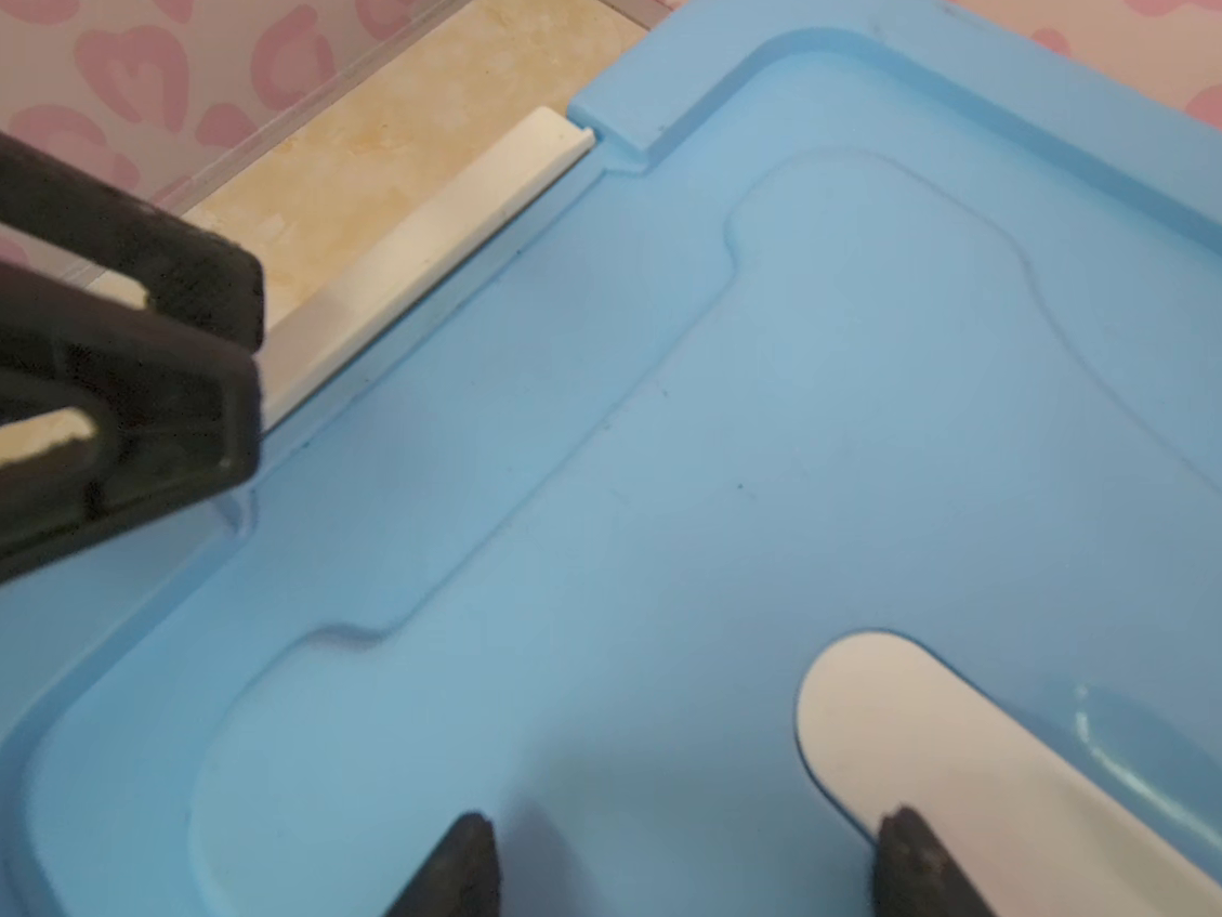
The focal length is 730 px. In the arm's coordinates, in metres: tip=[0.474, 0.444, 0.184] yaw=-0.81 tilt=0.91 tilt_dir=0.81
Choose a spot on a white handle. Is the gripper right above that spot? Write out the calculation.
White handle: at (942, 746)
Going straight down, the gripper lands at: (675, 856)
Offset right in the image ≈ 0.036 m
Offset up in the image ≈ 0.012 m
Image right, in the arm's axes = (cos(yaw), sin(yaw)) = (cos(-0.81), sin(-0.81)) = (0.689, -0.724)
Image up, in the arm's axes = (-sin(yaw), cos(yaw)) = (0.724, 0.689)
Move = offset right · image right + offset up · image up = 0.036 · (0.689, -0.724) + 0.012 · (0.724, 0.689) = (0.033, -0.018) m
Goal = tip + move = (0.474, 0.444) + (0.033, -0.018) = (0.507, 0.426) m
Distance to move = √(0.033² + (-0.018)²) = 0.038 m
Lined up (within 0.02 m)? 0.038 ≥ 0.02, so no
